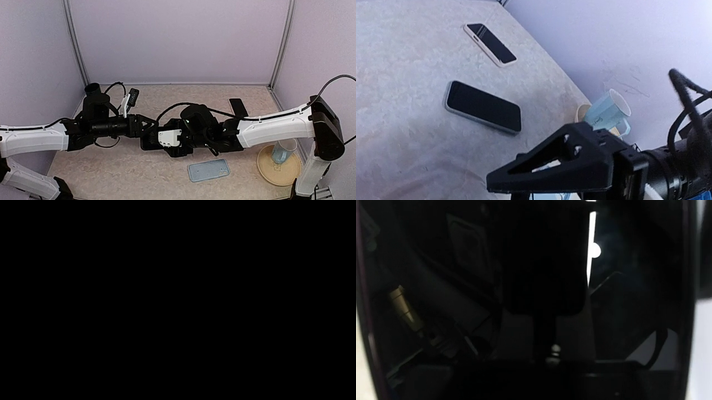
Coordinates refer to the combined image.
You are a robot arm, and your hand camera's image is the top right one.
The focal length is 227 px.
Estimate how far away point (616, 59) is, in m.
0.682
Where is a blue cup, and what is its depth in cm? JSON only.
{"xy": [606, 110], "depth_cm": 51.5}
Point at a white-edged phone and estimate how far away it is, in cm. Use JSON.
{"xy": [490, 43], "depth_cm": 52.5}
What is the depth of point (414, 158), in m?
0.278
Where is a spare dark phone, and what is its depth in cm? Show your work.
Location: (482, 106)
Edge pixels: (445, 93), (521, 122)
Apparent size = sqrt((521 - 445)^2 + (122 - 93)^2) = 81 px
Real size: about 15.2 cm
Distance = focal length * real size / apparent size = 227 * 15.2 / 81 = 42.6 cm
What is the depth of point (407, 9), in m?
0.433
